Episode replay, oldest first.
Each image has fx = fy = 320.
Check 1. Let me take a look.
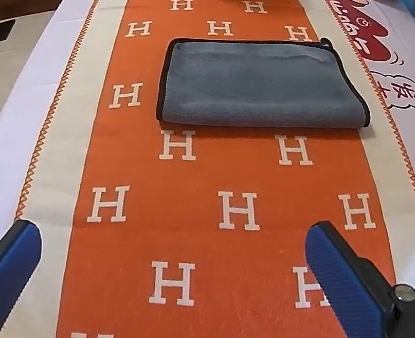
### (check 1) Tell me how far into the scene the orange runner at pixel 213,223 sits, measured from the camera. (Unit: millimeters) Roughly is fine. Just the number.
347

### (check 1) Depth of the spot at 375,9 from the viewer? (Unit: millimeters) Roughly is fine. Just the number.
615

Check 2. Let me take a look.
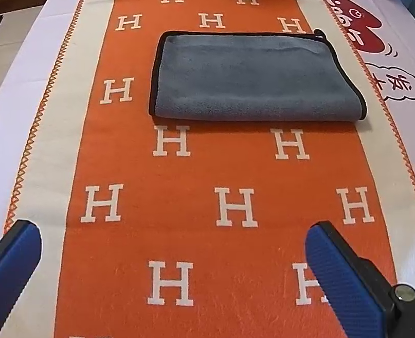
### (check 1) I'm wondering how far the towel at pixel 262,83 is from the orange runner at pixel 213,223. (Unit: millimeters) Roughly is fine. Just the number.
218

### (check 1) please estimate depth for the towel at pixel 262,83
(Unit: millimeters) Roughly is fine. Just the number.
444

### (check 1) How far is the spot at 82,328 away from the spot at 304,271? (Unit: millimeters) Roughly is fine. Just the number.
239

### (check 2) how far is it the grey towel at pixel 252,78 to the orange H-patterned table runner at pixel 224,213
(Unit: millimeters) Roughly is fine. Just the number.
200

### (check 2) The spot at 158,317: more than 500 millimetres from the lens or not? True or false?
false

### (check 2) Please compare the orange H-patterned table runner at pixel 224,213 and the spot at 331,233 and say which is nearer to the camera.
spot at 331,233

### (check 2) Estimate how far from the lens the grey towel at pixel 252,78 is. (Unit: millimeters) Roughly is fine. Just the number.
432

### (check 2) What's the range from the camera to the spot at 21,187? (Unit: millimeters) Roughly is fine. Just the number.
345

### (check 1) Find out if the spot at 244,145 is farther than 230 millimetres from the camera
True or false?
true

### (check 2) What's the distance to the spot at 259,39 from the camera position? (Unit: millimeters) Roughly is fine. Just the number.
481

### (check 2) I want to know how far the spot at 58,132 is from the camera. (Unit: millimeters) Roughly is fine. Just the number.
388

